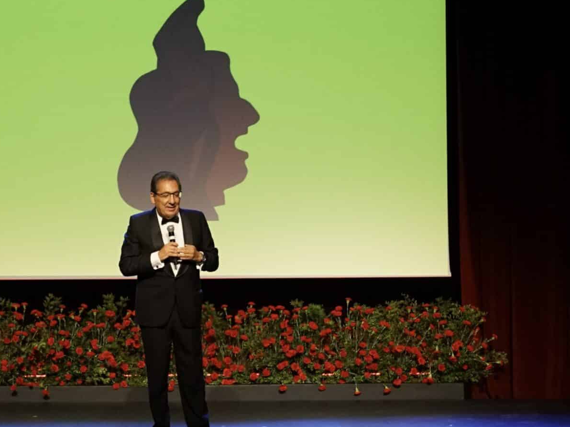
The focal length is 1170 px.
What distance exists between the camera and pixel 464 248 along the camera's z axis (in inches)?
398

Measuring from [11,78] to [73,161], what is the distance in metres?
0.88

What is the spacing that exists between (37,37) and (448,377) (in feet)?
14.8

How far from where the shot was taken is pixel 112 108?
9.95m

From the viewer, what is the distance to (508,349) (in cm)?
1011

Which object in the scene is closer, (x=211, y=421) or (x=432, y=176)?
(x=211, y=421)

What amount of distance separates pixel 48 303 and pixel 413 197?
10.6ft

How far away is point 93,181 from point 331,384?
264 centimetres

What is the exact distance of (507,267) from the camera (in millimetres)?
10129

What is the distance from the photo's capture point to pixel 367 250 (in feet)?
33.0

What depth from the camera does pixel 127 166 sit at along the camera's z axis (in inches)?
392

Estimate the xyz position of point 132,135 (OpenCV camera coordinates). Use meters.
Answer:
(-1.31, -0.67, 9.97)

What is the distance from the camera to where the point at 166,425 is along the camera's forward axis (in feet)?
23.1

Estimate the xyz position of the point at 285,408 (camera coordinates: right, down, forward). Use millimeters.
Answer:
(6, 1526, 9095)

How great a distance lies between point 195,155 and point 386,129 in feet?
5.39

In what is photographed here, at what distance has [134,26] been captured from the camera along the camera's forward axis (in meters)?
10.0

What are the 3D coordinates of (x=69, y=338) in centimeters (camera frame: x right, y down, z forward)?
(-177, 103, 945)

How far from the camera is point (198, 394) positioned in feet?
22.9

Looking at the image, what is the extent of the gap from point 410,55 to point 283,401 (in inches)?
124
